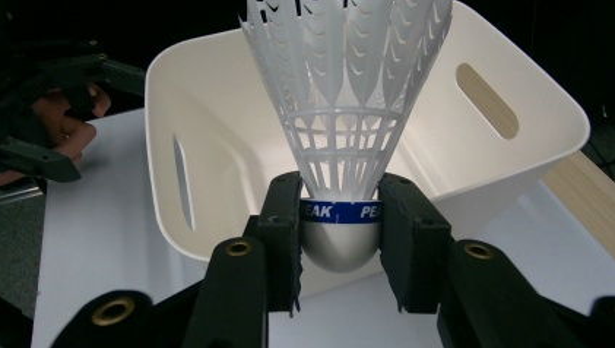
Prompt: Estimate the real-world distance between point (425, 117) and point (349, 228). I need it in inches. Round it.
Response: About 12 in.

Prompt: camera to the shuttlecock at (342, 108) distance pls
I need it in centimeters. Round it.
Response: About 7 cm.

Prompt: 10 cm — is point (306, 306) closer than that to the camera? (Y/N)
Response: N.

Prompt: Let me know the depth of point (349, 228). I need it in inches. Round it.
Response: About 3 in.

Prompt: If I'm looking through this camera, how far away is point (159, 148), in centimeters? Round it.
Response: About 19 cm.

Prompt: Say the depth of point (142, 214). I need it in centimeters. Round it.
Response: About 32 cm.

